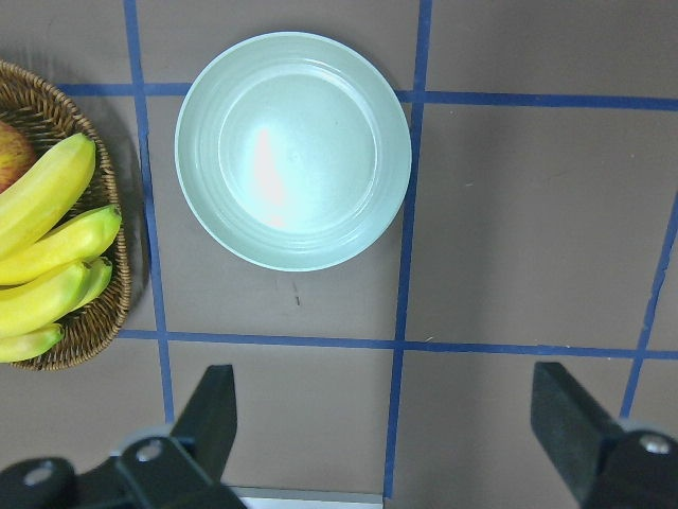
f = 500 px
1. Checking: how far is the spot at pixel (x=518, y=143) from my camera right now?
42.6 centimeters
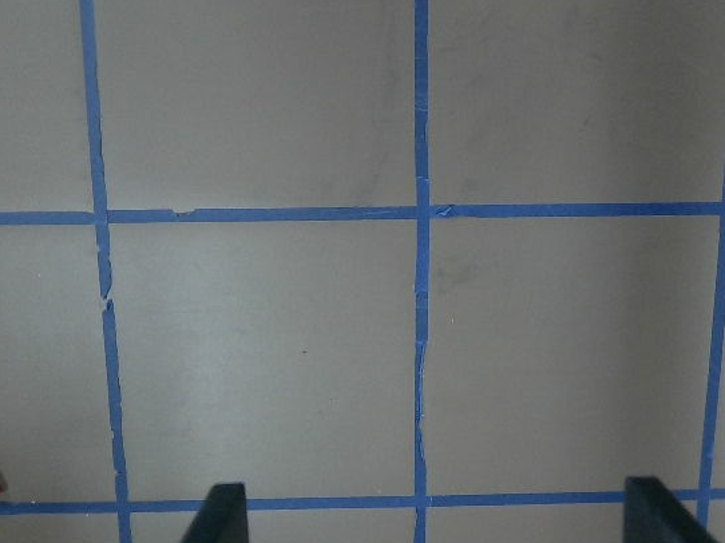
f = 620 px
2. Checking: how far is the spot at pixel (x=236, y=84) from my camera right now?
45.8 centimeters
